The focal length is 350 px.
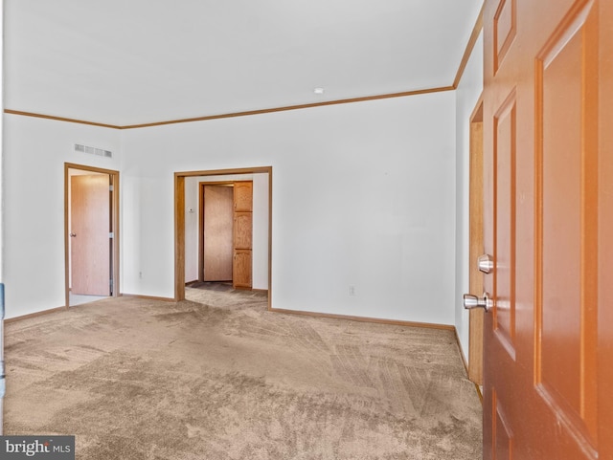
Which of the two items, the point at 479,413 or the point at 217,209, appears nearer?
the point at 479,413

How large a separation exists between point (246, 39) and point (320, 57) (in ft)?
2.26

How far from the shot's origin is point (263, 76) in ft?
11.6

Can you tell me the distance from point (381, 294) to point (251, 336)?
5.19ft

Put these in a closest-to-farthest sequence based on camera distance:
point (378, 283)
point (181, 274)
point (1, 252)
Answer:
point (1, 252), point (378, 283), point (181, 274)

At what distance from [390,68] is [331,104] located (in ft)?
3.51

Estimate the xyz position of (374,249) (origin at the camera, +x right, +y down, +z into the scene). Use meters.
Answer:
(0.80, 0.23, 4.18)

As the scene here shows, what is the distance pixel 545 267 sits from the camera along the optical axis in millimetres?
619

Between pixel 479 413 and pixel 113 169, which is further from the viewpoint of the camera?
pixel 113 169

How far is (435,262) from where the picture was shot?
3.95m

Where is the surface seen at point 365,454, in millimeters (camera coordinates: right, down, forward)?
(308, 1178, 1838)

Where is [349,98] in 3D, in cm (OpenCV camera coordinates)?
(51, -157, 421)

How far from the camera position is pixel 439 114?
3.91 meters

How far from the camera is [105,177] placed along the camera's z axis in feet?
18.0

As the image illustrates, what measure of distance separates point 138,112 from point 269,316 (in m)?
3.23

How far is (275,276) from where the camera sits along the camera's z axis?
4.65 metres

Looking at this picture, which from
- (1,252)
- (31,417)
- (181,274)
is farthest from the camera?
(181,274)

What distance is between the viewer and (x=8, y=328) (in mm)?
3965

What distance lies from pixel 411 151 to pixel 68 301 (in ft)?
16.2

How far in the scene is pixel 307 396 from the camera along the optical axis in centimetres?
244

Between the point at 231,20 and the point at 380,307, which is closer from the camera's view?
the point at 231,20

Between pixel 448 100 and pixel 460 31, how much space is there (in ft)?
4.14

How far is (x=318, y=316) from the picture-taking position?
444 cm
